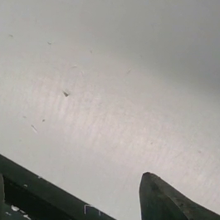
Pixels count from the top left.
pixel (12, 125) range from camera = 26cm.
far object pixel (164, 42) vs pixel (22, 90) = Pixel (22, 90).
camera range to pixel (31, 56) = 25cm.
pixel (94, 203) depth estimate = 26cm.
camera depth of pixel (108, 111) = 24cm.
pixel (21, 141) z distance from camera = 27cm.
